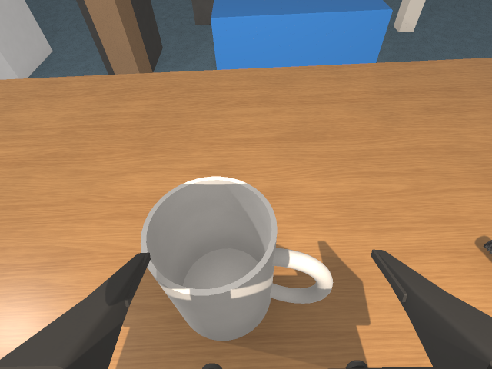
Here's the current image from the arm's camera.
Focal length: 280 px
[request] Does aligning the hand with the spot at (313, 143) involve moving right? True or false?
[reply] true
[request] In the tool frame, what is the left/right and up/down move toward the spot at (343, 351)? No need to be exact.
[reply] right by 0.06 metres, down by 0.10 metres
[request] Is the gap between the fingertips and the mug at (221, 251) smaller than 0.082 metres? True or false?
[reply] false
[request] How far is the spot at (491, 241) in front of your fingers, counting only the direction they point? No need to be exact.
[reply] around 0.07 metres
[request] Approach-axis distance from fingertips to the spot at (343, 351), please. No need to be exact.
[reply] around 0.02 metres
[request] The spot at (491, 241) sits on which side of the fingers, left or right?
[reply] right
